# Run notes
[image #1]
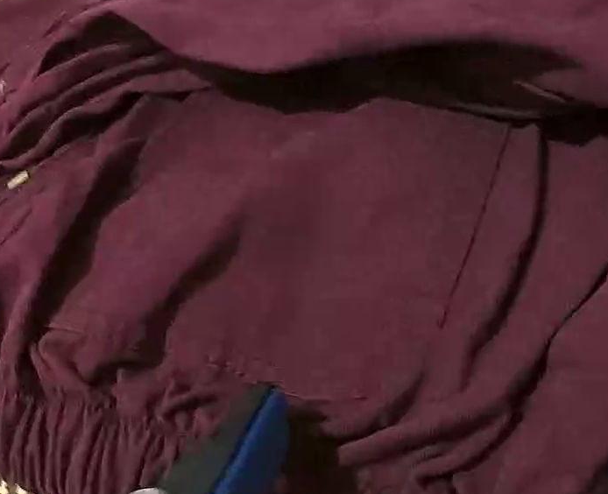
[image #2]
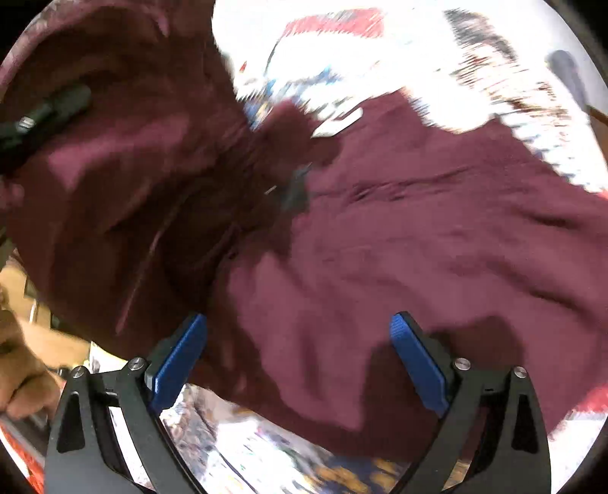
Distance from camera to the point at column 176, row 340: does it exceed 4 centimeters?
yes

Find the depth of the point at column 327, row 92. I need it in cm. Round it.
30 centimeters

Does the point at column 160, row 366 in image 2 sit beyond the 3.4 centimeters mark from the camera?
yes

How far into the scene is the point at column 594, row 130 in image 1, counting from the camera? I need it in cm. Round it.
13 centimeters

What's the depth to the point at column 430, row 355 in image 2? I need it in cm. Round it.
7 centimeters

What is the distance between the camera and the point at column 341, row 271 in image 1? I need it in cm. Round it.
13 centimeters

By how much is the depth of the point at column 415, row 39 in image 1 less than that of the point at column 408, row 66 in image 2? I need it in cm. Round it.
13 centimeters

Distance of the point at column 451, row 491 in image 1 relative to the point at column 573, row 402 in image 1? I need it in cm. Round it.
3 centimeters

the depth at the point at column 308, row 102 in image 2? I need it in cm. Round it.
32 centimeters

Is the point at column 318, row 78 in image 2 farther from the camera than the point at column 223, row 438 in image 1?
yes

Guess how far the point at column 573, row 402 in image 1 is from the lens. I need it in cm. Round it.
10 centimeters

